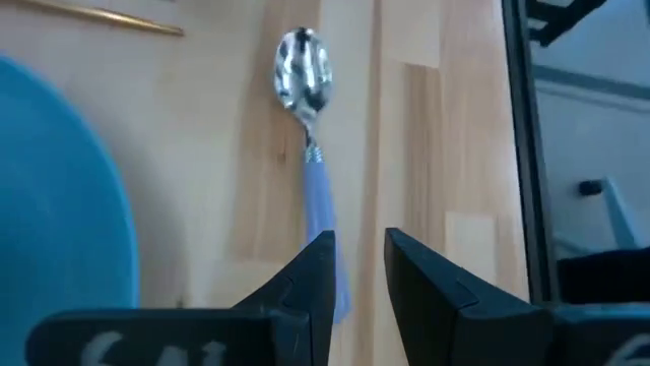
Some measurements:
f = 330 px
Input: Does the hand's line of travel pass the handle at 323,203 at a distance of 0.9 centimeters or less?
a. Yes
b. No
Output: b
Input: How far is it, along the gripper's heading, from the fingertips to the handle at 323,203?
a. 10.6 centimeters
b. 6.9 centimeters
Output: b
